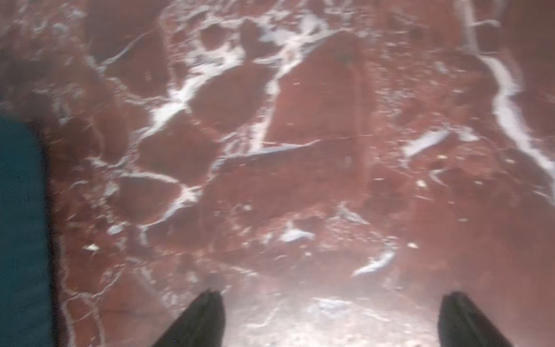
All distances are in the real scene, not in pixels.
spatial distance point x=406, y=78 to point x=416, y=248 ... 111 millimetres
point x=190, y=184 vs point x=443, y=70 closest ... point x=443, y=70
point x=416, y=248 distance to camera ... 221 millimetres
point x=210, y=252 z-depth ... 278 millimetres
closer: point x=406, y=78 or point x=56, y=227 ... point x=406, y=78
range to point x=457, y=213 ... 209 millimetres
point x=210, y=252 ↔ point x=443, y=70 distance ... 217 millimetres
